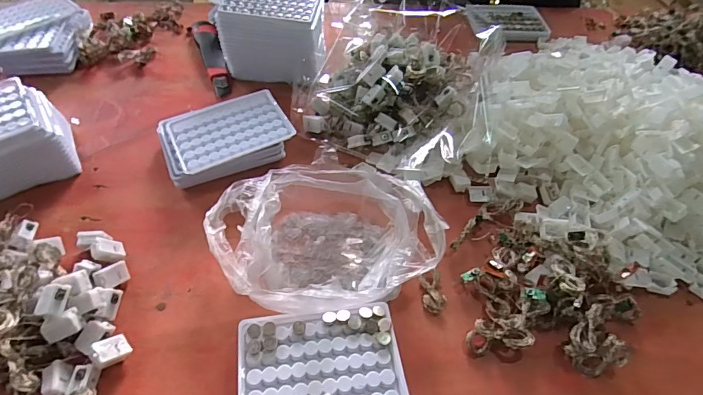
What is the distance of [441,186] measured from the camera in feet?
1.64

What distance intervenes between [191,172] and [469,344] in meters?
0.33

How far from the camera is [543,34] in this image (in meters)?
0.70

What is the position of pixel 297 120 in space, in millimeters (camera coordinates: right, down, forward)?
(-71, -101, 542)

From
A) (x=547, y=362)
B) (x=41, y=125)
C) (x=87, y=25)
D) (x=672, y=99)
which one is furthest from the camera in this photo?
(x=87, y=25)

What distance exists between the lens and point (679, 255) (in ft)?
1.46

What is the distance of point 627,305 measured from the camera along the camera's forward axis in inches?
14.49

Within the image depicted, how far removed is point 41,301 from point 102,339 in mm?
56

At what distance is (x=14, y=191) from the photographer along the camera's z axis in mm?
445

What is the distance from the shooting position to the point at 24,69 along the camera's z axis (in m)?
0.57

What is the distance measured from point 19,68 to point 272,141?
39.3 centimetres

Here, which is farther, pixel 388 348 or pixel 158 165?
pixel 158 165

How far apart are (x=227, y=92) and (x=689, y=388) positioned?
0.61 meters

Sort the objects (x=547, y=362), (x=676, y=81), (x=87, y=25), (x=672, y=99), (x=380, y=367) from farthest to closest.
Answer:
(x=87, y=25)
(x=676, y=81)
(x=672, y=99)
(x=547, y=362)
(x=380, y=367)

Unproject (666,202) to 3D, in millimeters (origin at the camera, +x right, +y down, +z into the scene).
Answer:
(334, 6, 437)

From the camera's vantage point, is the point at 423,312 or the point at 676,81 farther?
the point at 676,81

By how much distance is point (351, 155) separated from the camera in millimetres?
519

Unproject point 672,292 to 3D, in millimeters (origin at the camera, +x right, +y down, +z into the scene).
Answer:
(326, 97, 420)

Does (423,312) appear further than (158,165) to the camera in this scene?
No

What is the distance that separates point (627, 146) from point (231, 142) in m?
0.46

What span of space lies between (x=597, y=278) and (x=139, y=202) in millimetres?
486

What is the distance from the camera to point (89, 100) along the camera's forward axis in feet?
1.84

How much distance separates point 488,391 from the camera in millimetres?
352
